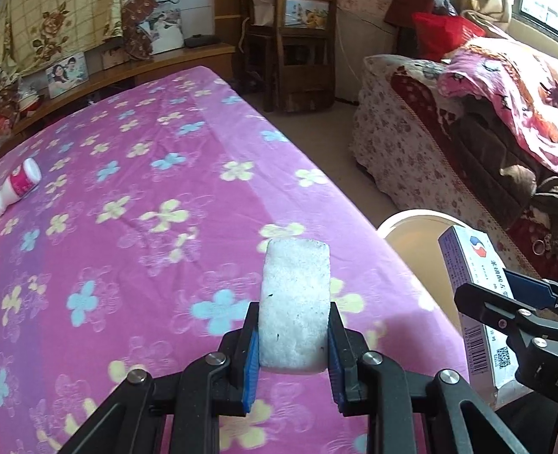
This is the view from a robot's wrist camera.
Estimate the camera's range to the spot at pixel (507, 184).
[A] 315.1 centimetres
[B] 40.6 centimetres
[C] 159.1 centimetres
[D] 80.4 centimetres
B
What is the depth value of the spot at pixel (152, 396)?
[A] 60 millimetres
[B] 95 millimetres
A
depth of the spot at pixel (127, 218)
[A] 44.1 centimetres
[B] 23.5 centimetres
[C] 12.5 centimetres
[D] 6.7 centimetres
B
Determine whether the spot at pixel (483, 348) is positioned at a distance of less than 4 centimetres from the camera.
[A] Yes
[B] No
B
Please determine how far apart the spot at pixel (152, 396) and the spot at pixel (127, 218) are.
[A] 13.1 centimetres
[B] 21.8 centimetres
B
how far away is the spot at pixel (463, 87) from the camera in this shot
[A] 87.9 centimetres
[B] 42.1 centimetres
B
